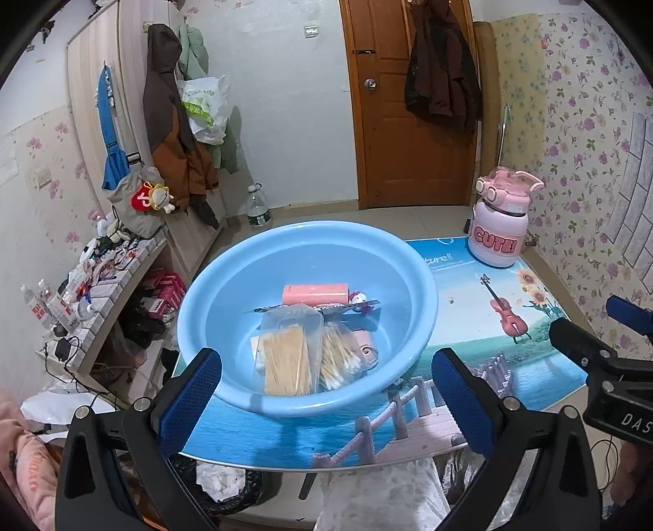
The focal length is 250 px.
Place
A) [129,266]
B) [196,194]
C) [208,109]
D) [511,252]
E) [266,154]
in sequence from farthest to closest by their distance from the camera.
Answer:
[266,154], [196,194], [208,109], [129,266], [511,252]

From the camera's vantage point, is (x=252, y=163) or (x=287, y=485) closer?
(x=287, y=485)

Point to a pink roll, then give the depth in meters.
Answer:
(315, 293), 0.324 meters

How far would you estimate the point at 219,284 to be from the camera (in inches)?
11.33

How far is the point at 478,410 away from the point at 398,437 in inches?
6.90

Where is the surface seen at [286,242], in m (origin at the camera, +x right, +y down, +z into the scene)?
(-0.053, -0.047, 0.338)

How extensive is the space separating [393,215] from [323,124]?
2.574 feet

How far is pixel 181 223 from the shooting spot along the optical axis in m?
1.138

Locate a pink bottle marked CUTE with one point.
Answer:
[499, 221]

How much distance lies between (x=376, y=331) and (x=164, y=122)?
1107 millimetres

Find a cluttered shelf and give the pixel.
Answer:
[90,286]

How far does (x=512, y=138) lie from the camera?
3.491ft

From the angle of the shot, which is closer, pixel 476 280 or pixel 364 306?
pixel 364 306

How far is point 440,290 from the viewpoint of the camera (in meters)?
0.347

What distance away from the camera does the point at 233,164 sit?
1.326 metres

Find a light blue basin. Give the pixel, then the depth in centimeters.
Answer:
(420, 286), 22.5 centimeters

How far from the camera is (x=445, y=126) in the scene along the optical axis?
1313 millimetres

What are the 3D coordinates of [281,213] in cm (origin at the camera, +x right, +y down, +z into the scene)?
(-32.0, -46.1, 177.4)

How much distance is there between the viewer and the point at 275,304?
0.342m

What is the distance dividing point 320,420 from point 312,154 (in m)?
1.622

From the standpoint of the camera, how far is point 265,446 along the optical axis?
0.201m
